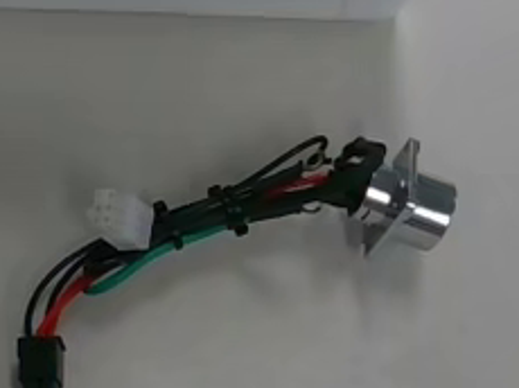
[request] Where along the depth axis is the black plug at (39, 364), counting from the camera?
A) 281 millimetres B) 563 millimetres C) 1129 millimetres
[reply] A
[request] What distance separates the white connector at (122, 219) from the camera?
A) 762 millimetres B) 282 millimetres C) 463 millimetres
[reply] B
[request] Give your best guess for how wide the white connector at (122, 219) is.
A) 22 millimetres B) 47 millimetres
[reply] A
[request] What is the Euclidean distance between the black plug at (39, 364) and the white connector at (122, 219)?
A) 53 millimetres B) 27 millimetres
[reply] A
